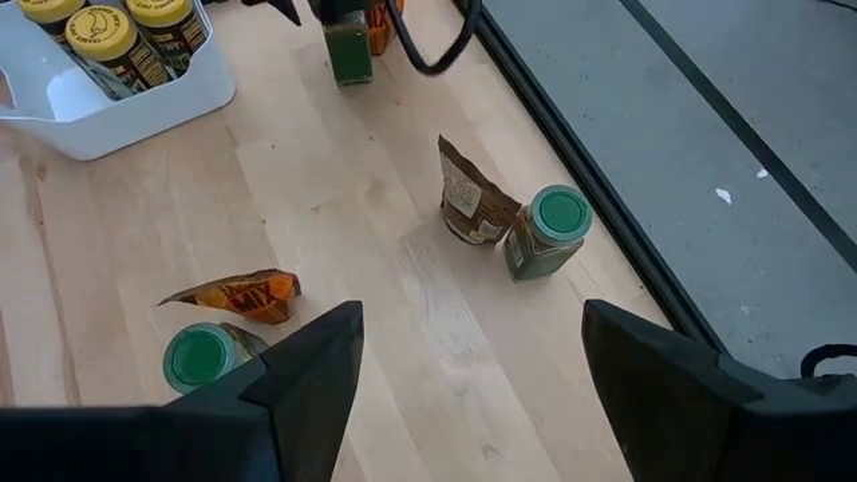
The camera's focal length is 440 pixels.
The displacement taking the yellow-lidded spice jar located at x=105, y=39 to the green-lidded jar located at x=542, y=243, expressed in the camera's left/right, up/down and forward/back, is 14 in to the right, 7 in down and 1 in back.
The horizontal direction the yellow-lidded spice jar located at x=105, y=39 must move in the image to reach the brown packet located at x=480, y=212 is right.
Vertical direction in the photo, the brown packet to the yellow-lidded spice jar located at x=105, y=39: up.
